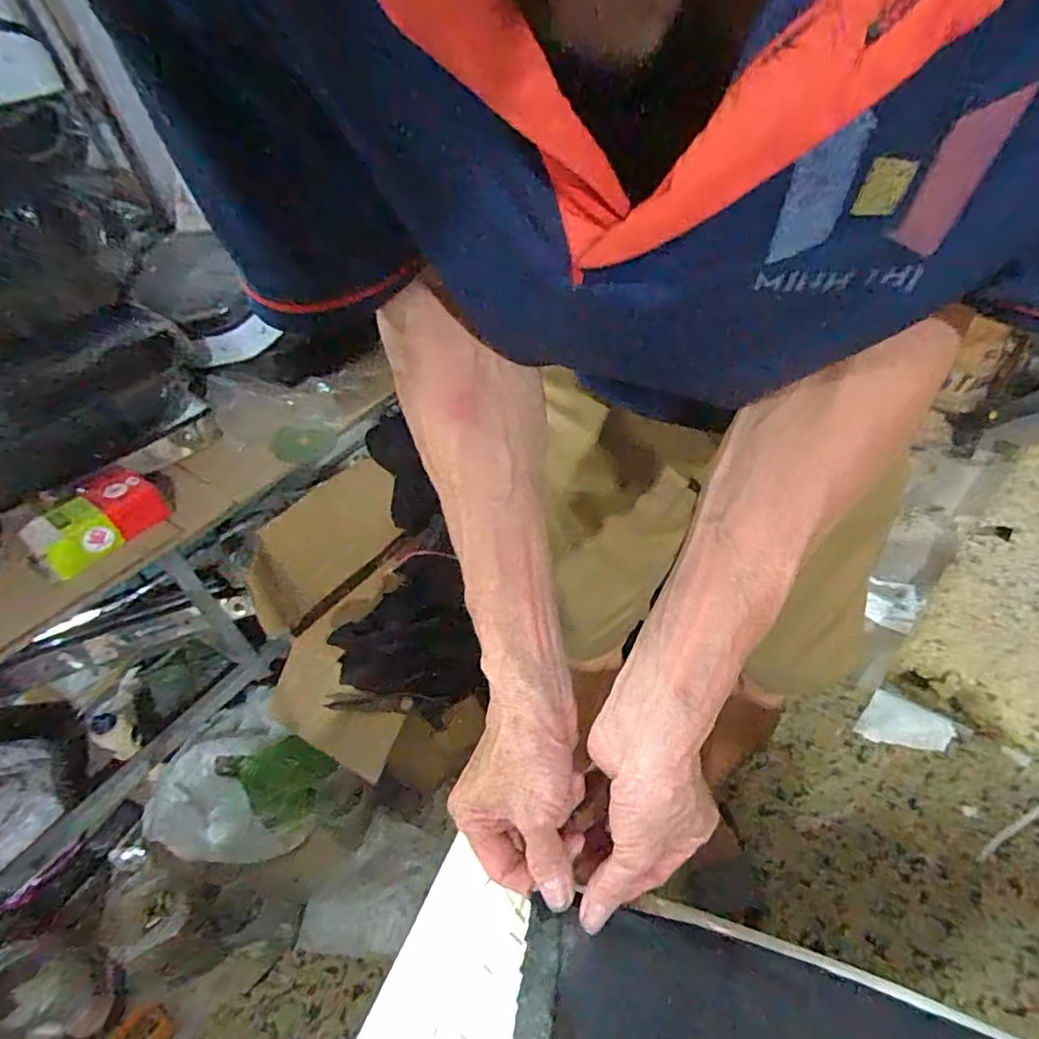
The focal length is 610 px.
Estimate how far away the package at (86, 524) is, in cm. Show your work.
Endpoints: (31, 559), (155, 482)
Real span ~ 20.0 cm
Apparent span = sqrt((155 - 31)**2 + (559 - 482)**2) = 146 px
Distance = focal length * real span / apparent span = 610 * 20.0 / 146 = 83.6 cm
